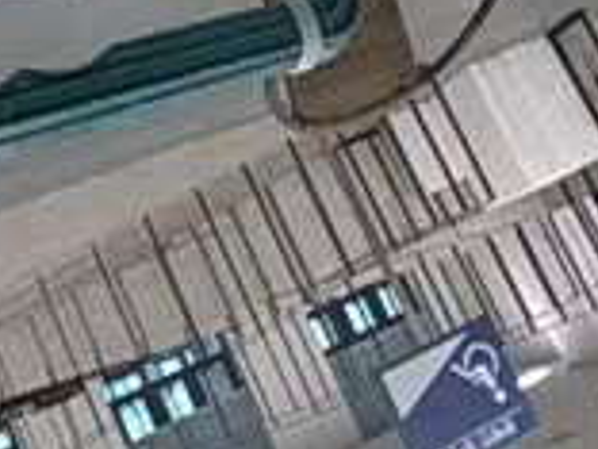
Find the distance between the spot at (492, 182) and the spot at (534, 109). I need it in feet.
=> 1.7 ft
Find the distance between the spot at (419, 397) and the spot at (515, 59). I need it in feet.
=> 7.8 ft
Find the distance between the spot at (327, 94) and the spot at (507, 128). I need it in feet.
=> 11.2 ft
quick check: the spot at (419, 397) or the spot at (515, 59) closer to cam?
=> the spot at (419, 397)
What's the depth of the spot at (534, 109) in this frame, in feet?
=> 16.6 ft
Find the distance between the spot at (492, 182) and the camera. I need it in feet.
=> 16.4 ft
